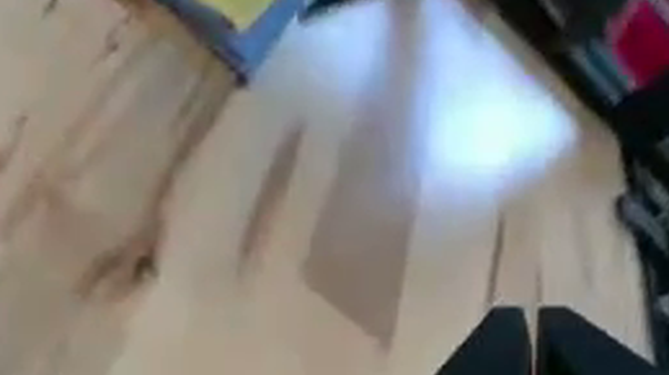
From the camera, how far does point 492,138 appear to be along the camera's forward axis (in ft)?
1.50

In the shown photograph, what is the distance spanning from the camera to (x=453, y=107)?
1.451 ft

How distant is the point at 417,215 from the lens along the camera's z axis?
357mm

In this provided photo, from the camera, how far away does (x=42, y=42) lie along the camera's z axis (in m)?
0.26

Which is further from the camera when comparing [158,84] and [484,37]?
[484,37]

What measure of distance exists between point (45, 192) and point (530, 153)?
317mm

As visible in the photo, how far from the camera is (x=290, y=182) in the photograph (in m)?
0.31

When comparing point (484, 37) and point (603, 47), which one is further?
point (603, 47)

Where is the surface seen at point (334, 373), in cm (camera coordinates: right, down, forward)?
(0.1, 6.0, 27.0)

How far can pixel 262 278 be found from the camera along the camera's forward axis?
0.27m

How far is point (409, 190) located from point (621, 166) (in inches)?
10.97

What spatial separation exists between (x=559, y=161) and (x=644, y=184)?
12.7 centimetres

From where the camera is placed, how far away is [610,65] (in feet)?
2.05

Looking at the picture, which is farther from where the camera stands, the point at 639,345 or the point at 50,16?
the point at 639,345

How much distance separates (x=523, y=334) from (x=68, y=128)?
0.19m

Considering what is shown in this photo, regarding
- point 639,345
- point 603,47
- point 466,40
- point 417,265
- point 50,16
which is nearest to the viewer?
point 50,16

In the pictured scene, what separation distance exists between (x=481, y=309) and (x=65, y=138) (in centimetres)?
18.6

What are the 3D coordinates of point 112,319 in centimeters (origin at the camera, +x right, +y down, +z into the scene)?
(-5.6, 3.4, 22.3)

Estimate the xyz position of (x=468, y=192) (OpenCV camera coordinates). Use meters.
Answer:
(0.066, 0.003, 0.401)

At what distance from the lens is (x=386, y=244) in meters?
0.33

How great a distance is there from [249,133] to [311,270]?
56mm

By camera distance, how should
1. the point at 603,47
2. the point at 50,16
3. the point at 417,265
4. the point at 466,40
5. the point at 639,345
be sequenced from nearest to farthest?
the point at 50,16, the point at 417,265, the point at 639,345, the point at 466,40, the point at 603,47

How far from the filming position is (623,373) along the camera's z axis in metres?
0.08
